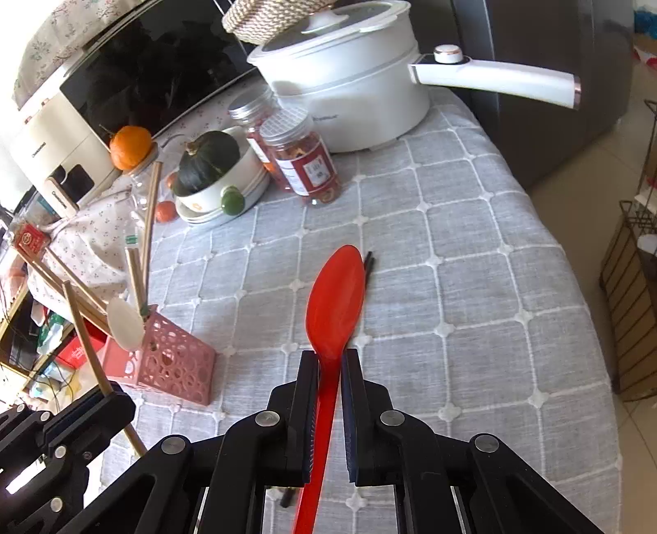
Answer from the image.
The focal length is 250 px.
distance from camera to the spot at (177,348)? Tell me briefly.
Answer: Roughly 0.260 m.
Estimate depth: the spot at (357,113). Tell me briefly.
Answer: I'd say 0.340 m.
How much farther into the scene does the spot at (237,298) lie than the spot at (534,426)? Tell me briefly.
Answer: 0.179 m more distance.
Along the viewing direction, how far away is the spot at (531,205)? Tell me briefly.
Answer: The camera is 0.268 m from the spot at (531,205).
Compute the depth of the spot at (211,461) in camera coordinates. Tell me briefly.
Answer: Looks like 0.066 m.
